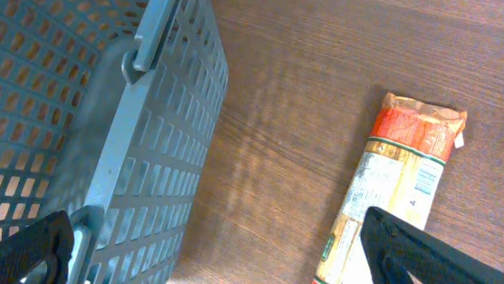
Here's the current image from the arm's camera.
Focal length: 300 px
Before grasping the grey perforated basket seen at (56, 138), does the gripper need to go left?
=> Yes.
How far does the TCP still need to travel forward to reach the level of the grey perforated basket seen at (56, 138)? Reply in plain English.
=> The along-axis distance from the fingertips to the grey perforated basket seen at (56, 138) works out to 0.321 metres.
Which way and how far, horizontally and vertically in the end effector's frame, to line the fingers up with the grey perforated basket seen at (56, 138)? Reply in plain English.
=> To center the grey perforated basket seen at (56, 138) on the tool axis, the gripper moves 0.250 metres to the left and 0.149 metres down.
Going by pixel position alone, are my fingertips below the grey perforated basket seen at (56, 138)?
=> Yes.
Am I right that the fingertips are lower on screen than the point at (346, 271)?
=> No.
